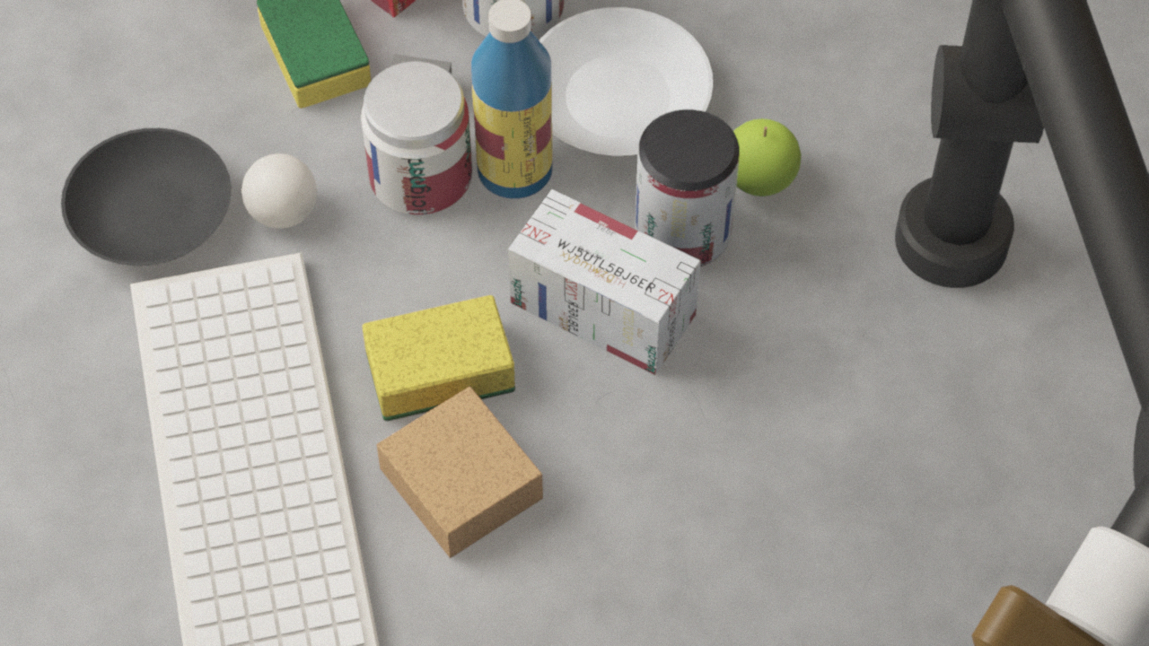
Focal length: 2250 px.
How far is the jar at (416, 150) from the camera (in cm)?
173.2
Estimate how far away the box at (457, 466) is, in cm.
160.0
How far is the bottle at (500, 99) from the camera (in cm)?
167.3
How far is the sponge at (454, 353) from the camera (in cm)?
161.2
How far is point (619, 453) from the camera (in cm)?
162.5
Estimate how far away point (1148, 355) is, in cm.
136.6
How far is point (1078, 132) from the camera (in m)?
1.39
